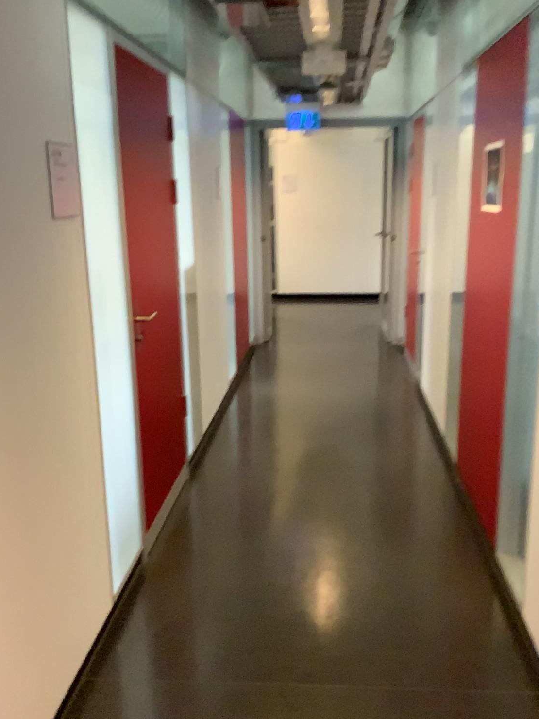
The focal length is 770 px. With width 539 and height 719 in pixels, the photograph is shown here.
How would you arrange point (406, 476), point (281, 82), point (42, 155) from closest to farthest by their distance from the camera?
point (42, 155), point (406, 476), point (281, 82)

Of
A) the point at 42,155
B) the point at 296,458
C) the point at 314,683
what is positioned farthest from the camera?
the point at 296,458

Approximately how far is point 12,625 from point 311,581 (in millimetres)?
1472

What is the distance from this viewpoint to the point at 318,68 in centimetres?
469

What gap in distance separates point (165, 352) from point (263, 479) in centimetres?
116

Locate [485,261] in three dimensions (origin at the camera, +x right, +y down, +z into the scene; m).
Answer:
(1.01, -0.46, 3.61)

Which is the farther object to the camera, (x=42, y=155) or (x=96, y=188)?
(x=96, y=188)

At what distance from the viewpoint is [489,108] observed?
11.9ft

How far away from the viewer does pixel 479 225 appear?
12.2ft

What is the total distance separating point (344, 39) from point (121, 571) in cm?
266

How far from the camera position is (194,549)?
136 inches

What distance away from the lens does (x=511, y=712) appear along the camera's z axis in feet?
7.65

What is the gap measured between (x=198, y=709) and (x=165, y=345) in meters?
1.59

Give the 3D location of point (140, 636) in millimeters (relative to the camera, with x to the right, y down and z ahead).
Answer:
(-467, 999, 2758)

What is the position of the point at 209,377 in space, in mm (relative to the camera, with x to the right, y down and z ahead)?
(-377, 116, 4839)

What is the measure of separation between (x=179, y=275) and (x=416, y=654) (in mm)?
1990

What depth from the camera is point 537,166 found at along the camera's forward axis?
9.12 feet

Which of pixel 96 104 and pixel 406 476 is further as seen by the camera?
pixel 406 476

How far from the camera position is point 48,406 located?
7.34ft

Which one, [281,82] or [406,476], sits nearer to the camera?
[406,476]

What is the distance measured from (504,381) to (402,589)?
927 millimetres

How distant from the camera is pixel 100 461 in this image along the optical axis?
2.68 m

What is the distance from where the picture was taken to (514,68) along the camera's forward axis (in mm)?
3223
